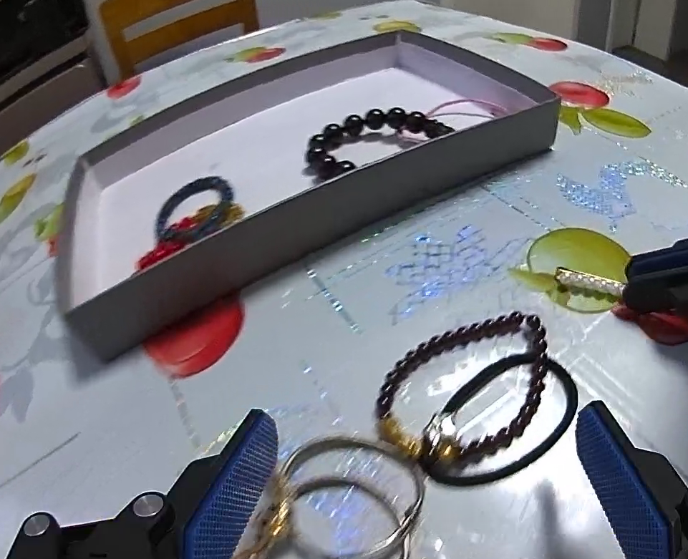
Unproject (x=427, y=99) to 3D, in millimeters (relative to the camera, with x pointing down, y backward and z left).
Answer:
(-136, -310, -59)

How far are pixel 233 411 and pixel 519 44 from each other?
0.459 m

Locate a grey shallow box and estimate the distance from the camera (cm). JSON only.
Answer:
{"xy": [314, 225], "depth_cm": 20.3}

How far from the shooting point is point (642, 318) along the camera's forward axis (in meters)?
0.153

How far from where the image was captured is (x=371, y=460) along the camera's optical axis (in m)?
0.139

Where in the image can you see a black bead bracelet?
[371, 139]

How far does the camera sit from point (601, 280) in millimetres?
167

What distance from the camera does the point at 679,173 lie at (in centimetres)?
21.7

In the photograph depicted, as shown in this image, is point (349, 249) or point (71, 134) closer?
point (349, 249)

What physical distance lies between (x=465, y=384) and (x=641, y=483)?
0.086 metres

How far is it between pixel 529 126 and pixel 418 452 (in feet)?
0.618

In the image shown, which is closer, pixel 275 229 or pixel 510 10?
pixel 275 229

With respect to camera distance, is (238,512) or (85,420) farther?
(85,420)

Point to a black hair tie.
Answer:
[500, 419]

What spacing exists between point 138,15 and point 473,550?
1257 mm

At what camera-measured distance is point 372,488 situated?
0.132 meters

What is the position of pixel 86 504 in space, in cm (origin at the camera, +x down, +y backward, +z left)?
(8.8, -14.2, 11.1)

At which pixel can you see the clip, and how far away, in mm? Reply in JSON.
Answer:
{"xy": [586, 283], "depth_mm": 169}

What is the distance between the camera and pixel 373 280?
0.196 m

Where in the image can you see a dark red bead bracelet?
[472, 383]

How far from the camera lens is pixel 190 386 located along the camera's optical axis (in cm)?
17.4

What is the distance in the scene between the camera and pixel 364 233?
21.9 cm
